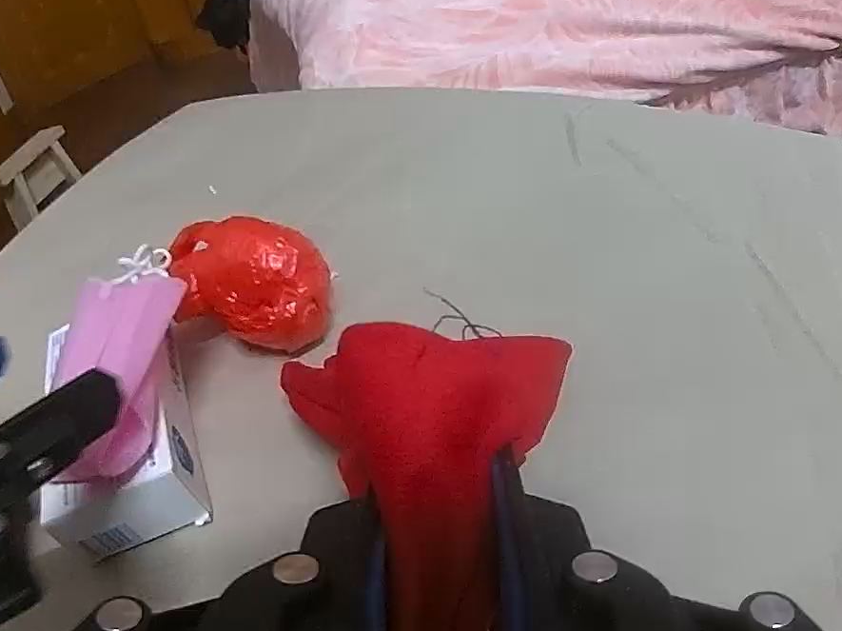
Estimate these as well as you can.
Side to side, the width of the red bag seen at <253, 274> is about 0.044 metres.
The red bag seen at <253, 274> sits 0.203 metres from the camera.
